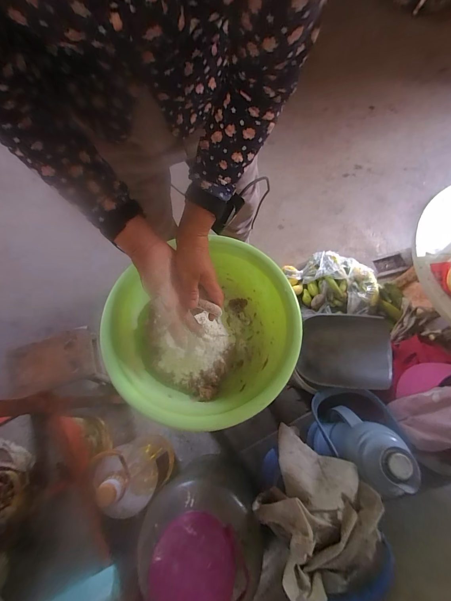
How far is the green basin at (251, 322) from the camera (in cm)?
51.5
